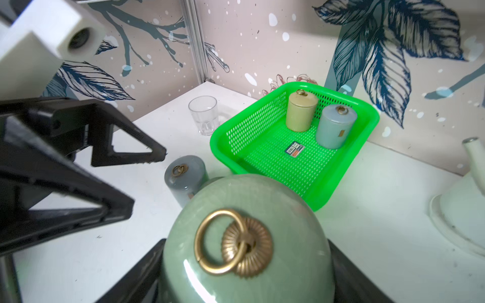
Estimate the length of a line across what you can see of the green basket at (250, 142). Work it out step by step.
Actual size ~ 26.2 cm
Edges: (243, 110), (351, 162)
Size in the image = sqrt((351 - 243)**2 + (162 - 110)**2) = 120 px
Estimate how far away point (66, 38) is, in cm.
10.7
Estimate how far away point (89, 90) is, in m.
0.530
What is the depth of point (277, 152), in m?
0.466
